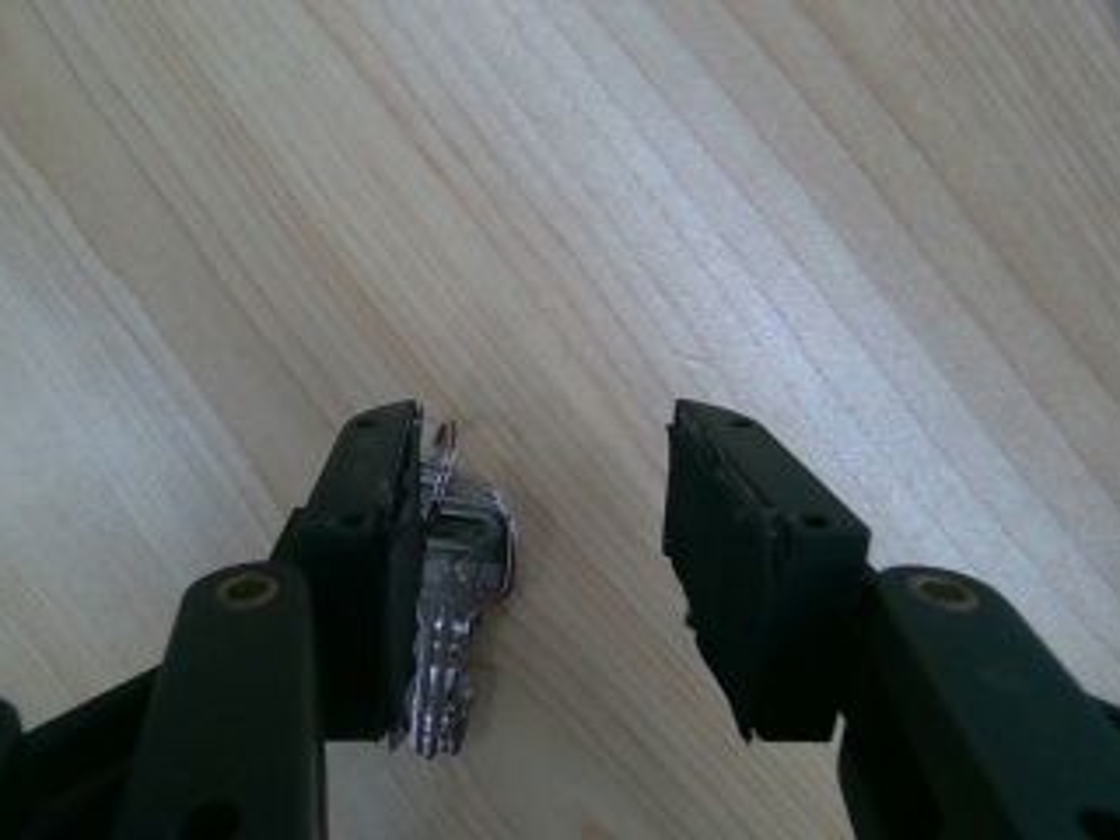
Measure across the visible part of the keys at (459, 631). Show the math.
Physical size ≈ 5.5 cm
Opposite edges: (452, 755), (470, 476)
Size in the image = √((470 - 452)² + (755 - 476)²) = 280 px
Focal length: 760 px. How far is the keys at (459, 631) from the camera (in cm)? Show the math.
Depth = focal length · physical size / size in the image = 760 · 5.5 / 280 = 14.9 cm
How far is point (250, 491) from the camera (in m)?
0.159
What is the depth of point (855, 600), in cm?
7.2
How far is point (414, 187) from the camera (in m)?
0.154
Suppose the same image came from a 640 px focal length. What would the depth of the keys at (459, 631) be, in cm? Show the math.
Depth = focal length · physical size / size in the image = 640 · 5.5 / 280 = 12.6 cm
